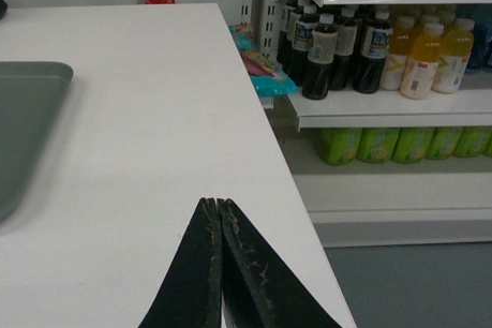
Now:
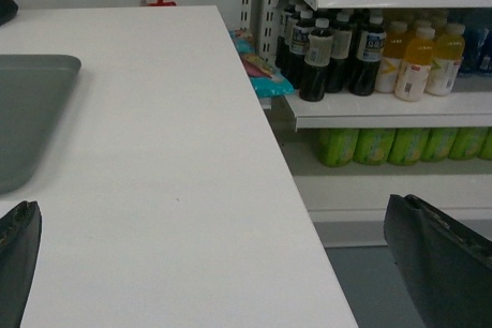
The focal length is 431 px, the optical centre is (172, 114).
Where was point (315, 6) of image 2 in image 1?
[320, 3]
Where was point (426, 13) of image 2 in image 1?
[433, 8]
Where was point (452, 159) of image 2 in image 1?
[457, 156]
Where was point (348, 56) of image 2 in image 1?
[353, 52]
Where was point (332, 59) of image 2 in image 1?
[337, 56]
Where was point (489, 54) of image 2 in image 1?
out of view
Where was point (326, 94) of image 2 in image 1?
[329, 92]
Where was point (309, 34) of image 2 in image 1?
[312, 30]
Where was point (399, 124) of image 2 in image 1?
[404, 124]
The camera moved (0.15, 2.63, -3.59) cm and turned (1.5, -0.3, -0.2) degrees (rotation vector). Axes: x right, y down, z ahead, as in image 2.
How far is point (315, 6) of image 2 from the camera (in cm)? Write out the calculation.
Match in image 1: (320, 3)
Lens distortion: small
With the camera's turn undone = (320, 3) rotated by (-1.5, 0.3, 0.2) degrees = (322, 15)
Disparity in y = 15 - 6 = 9 px, too small to triangulate
Estimated depth ~ 89.4 cm
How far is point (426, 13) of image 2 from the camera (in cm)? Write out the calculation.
Match in image 1: (433, 8)
Lens distortion: small
With the camera's turn undone = (433, 8) rotated by (-1.5, 0.3, 0.2) degrees = (435, 20)
Disparity in x = 435 - 426 = 9 px, too small to triangulate
Estimated depth ~ 114.5 cm
